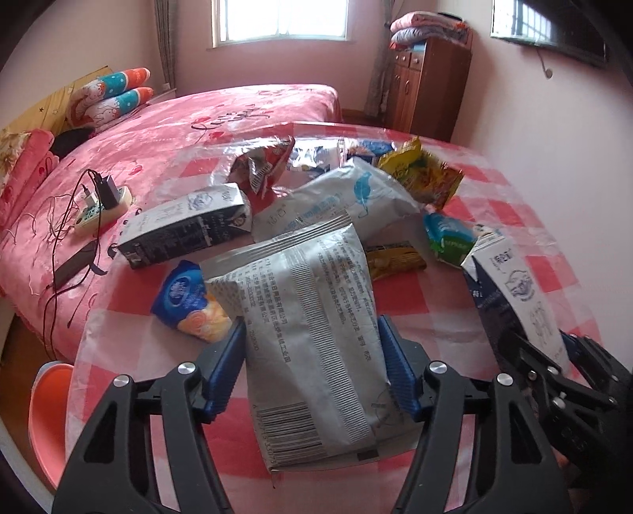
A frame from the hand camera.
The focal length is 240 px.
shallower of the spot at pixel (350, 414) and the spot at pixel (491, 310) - The spot at pixel (350, 414).
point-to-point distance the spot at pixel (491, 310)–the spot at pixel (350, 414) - 123 millimetres.
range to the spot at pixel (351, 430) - 82 millimetres.
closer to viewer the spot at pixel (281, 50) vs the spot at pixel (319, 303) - The spot at pixel (319, 303).
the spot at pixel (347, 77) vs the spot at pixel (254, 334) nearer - The spot at pixel (254, 334).
